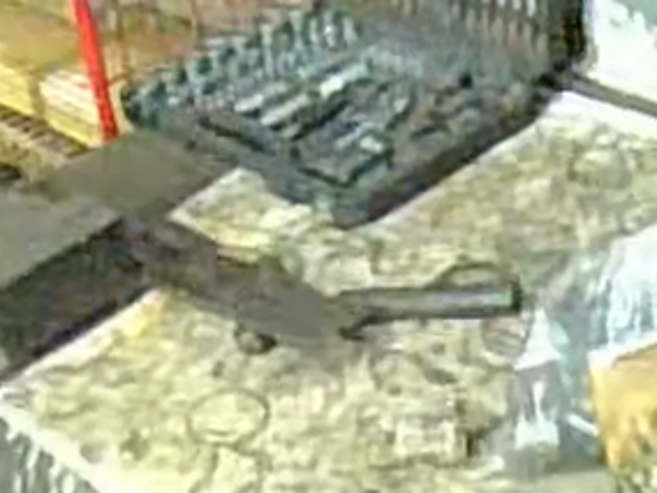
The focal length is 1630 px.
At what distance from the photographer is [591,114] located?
166.7cm

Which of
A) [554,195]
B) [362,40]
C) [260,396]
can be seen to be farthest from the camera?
[362,40]

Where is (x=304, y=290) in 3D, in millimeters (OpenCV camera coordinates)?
(-22, 39, 1470)

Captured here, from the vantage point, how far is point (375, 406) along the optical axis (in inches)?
53.03

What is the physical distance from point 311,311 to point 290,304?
2.3 centimetres

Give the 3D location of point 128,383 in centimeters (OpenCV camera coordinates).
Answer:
(-17.0, 11.6, 140.6)

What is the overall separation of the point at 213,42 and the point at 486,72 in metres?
0.325

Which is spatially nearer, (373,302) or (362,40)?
(373,302)

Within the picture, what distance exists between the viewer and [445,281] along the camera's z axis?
1455 millimetres

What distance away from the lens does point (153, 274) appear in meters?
1.531

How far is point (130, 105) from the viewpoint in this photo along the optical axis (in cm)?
177.0

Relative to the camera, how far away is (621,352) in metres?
1.113

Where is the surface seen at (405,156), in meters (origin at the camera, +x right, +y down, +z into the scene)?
(0.076, -0.088, 1.599)

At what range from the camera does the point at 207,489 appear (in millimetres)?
1303

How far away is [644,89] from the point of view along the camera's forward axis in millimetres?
1672

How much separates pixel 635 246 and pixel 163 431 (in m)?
0.420

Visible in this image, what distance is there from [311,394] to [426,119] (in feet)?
1.297

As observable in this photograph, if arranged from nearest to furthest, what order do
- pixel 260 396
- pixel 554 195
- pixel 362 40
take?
pixel 260 396 < pixel 554 195 < pixel 362 40

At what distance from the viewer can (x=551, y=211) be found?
1534 millimetres

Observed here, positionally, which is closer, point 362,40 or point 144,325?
point 144,325

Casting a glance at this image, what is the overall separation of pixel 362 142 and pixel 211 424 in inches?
15.04

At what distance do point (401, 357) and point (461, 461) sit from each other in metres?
0.139

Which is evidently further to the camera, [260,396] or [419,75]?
[419,75]
